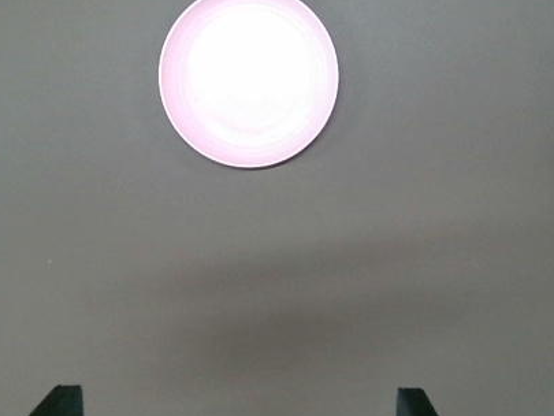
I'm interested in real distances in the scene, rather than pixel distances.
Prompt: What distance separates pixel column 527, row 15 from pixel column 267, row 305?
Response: 17.5 in

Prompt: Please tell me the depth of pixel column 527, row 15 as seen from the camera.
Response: 23.0 in

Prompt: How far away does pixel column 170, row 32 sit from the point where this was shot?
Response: 23.5 in

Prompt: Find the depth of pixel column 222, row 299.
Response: 25.3 in

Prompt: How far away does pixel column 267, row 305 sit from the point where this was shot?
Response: 25.2 in

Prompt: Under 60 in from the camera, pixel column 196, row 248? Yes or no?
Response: yes

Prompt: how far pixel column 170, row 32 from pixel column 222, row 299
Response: 12.5 in

